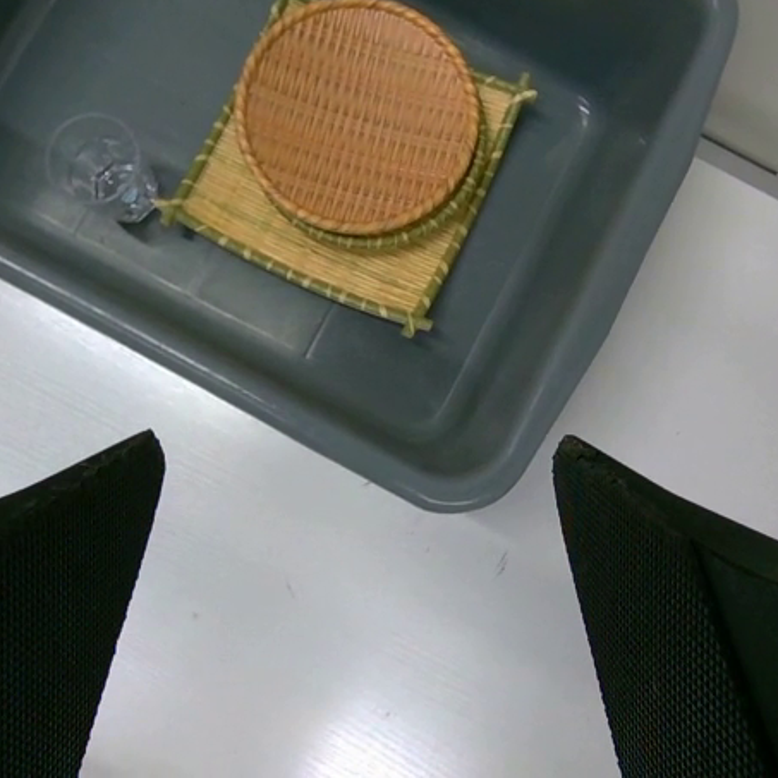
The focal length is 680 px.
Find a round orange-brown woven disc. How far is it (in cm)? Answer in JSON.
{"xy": [358, 112], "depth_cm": 50.3}
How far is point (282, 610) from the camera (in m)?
0.50
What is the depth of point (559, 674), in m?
0.50
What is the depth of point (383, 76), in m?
0.50
